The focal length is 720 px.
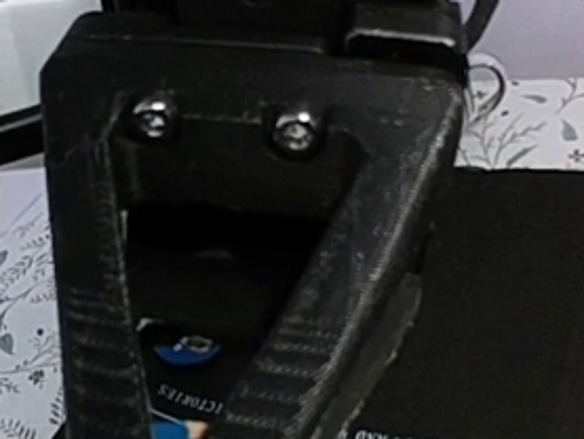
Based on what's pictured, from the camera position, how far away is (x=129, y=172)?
4.31 inches

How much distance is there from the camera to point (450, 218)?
50.3cm

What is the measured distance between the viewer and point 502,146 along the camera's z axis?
21.84 inches

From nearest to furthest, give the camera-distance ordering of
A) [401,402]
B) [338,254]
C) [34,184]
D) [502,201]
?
1. [338,254]
2. [401,402]
3. [502,201]
4. [34,184]

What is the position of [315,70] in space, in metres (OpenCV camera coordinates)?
(0.004, -0.022, 0.107)

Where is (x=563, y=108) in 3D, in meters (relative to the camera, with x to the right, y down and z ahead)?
(0.228, -0.088, 0.567)

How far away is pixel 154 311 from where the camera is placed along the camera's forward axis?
0.12 meters

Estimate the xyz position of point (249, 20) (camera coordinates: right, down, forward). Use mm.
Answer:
(-6, -32, 113)

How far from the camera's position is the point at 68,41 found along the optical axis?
0.11 metres

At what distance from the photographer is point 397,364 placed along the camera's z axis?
0.42 metres

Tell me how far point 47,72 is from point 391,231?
6.0 centimetres

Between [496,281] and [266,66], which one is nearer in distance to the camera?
[266,66]

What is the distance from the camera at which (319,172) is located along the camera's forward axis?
0.10 m

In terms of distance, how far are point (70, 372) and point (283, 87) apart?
0.05 m

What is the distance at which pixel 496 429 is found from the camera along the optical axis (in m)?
0.36

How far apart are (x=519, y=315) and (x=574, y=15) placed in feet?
1.09

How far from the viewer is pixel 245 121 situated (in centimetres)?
10.3

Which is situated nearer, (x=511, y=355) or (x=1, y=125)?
(x=1, y=125)

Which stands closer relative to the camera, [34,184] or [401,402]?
[401,402]

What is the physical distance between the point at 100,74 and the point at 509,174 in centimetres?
45.3

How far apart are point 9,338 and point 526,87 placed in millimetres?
487

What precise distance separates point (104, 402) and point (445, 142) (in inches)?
2.29

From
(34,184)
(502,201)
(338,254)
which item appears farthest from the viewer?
(34,184)
